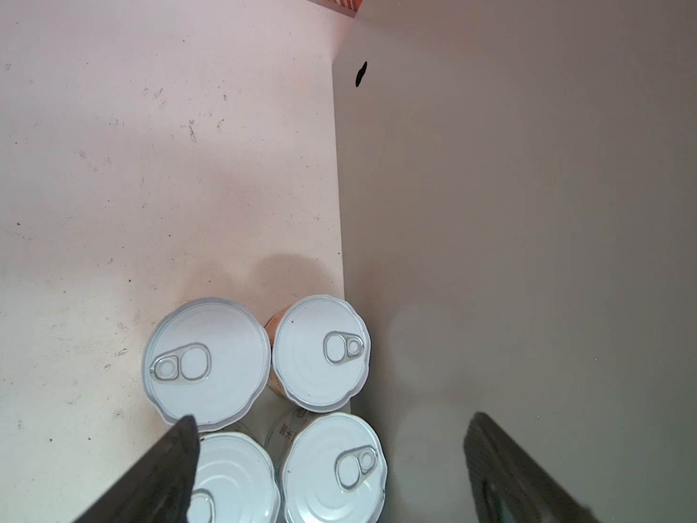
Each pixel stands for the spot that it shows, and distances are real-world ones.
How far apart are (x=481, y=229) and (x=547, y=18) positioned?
9.3 cm

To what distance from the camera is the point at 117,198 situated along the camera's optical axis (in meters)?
0.246

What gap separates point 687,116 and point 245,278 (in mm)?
266

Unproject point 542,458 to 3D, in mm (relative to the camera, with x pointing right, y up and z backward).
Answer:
(82, -78, -142)

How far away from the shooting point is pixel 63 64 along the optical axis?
25.1 cm

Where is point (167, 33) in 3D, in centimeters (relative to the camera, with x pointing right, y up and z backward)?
(-17.9, 21.0, -29.8)

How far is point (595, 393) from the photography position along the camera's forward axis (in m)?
0.127

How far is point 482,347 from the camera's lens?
0.172 meters

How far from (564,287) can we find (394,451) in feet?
0.518

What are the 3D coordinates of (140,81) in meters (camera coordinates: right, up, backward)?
(-0.190, 0.153, -0.275)

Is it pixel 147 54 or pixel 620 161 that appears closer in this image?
pixel 620 161

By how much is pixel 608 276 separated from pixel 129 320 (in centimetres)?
28.4

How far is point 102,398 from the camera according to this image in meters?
0.213

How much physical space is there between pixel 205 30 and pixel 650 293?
1.311ft

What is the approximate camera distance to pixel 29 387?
19.8 cm

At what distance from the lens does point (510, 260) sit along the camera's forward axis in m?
0.159

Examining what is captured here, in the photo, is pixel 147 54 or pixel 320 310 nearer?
pixel 320 310

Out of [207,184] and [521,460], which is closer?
[521,460]

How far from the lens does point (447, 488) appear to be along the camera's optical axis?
0.188 meters

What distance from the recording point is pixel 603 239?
0.126 meters

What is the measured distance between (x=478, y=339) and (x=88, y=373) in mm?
256

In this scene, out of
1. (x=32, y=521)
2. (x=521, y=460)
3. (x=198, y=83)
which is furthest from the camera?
(x=198, y=83)

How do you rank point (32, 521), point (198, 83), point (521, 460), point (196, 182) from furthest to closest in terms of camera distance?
1. point (198, 83)
2. point (196, 182)
3. point (32, 521)
4. point (521, 460)
